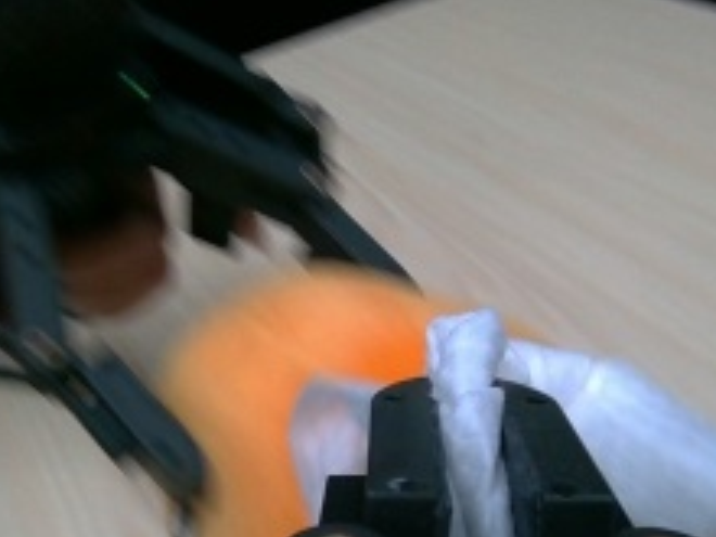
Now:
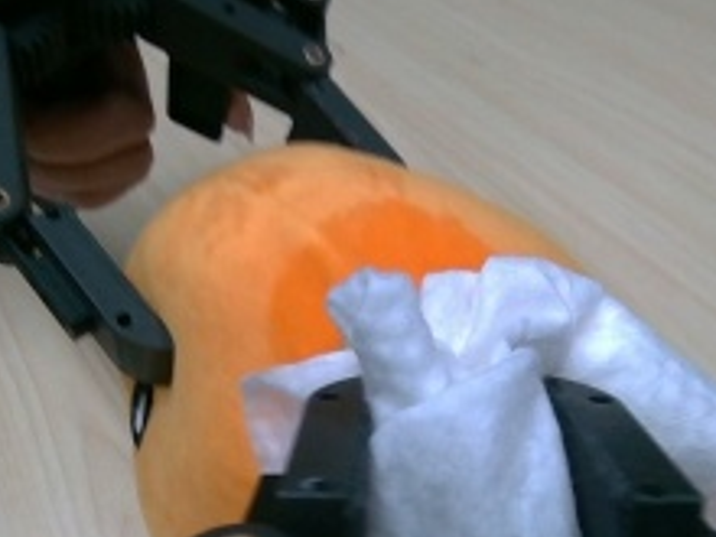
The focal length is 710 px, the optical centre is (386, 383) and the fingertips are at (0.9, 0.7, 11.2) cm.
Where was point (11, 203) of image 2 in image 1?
[51, 345]
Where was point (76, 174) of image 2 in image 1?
[104, 296]
